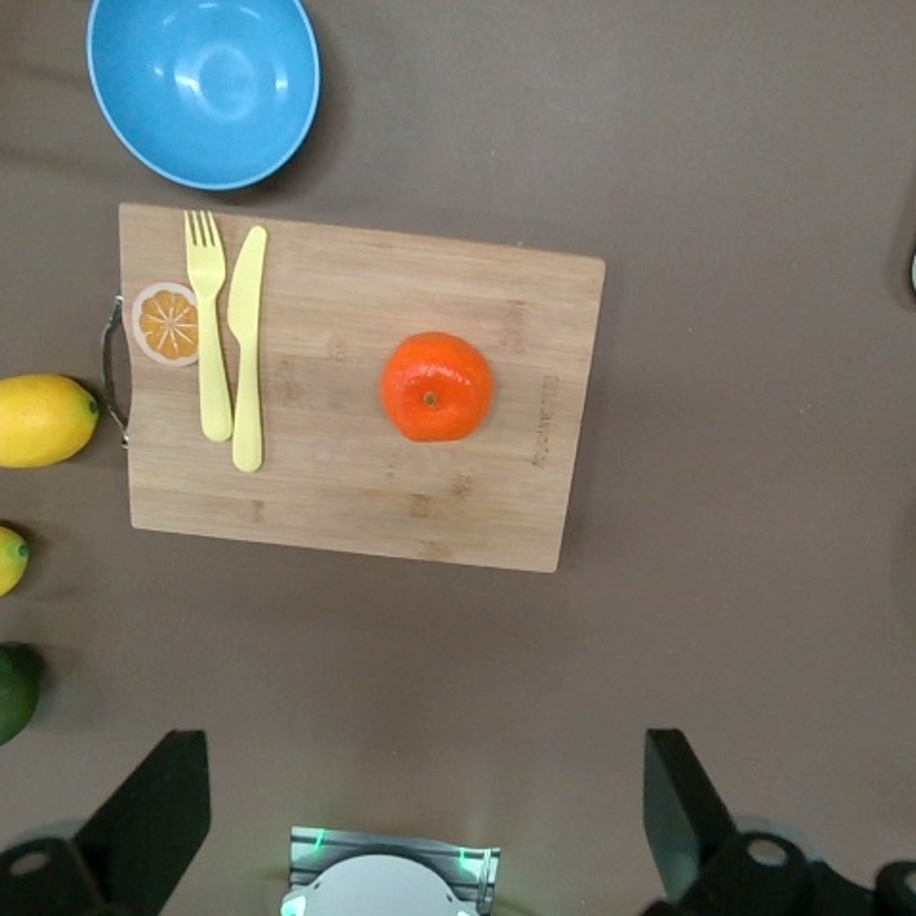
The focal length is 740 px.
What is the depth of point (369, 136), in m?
0.49
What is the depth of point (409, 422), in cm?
48.5
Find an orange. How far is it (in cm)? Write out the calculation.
Location: (437, 382)
Edges: (380, 386), (491, 386)
Size in the image = 491 - 380 = 111 px
Physical size ~ 7.3 cm
Distance = focal length * physical size / size in the image = 740 * 7.3 / 111 = 48.7 cm
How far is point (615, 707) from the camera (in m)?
0.63
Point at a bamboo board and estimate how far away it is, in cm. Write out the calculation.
Location: (340, 485)
Edges: (130, 364), (581, 415)
Size in the image = sqrt((581 - 130)**2 + (415 - 364)**2) = 454 px
Physical size ~ 32.8 cm
Distance = focal length * physical size / size in the image = 740 * 32.8 / 454 = 53.5 cm
